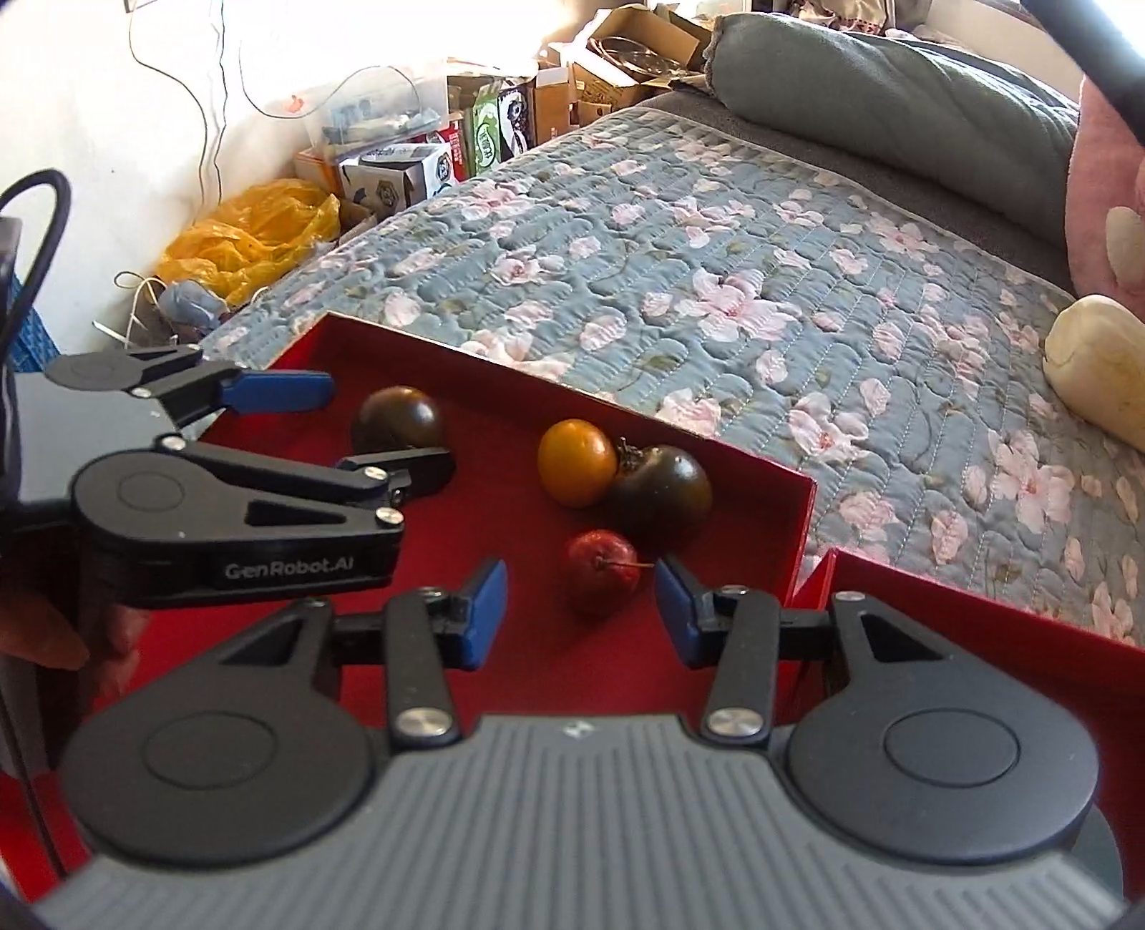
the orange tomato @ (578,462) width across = 33 mm
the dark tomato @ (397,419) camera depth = 199 mm
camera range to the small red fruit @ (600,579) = 169 mm
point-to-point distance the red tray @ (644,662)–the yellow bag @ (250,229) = 1119 mm
